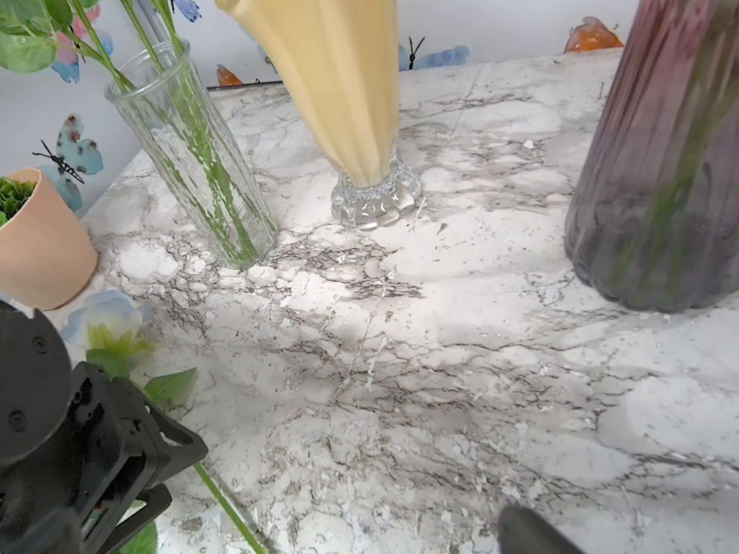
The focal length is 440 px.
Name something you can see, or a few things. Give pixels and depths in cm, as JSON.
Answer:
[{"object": "pale blue-white bloom", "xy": [104, 321], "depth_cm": 36.2}]

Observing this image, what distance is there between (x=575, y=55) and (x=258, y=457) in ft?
1.652

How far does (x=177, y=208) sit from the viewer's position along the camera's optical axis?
0.546m

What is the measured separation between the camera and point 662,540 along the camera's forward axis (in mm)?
252

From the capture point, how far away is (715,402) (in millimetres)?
288

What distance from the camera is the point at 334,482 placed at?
0.295 m

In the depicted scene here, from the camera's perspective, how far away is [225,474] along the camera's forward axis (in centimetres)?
31.2

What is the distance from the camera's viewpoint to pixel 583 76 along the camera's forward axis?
50.4cm

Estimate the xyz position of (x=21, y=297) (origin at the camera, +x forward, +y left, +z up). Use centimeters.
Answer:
(44.6, 41.7, -2.2)

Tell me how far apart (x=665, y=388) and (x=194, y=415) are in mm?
327

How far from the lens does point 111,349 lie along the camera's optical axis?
36.2 cm

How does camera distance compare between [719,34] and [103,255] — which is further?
[103,255]

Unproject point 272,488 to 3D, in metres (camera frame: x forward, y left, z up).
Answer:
(0.300, 0.070, -0.142)

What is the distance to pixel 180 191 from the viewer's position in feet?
1.223

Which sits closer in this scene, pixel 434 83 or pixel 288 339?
pixel 288 339

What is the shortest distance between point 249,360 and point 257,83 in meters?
0.522

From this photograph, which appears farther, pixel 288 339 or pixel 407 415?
pixel 288 339

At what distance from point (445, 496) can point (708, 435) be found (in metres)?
0.142
